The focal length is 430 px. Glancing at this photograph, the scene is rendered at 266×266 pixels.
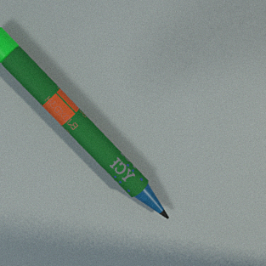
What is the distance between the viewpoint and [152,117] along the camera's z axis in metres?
0.243

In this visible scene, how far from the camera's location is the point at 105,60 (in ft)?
0.768

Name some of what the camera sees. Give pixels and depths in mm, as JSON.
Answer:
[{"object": "marker", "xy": [71, 117], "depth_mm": 223}]

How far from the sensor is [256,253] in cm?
26.7

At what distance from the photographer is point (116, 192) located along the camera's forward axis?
24.8cm

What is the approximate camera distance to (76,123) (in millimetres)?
224

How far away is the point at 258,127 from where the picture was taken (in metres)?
0.253

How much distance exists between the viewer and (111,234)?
252 millimetres
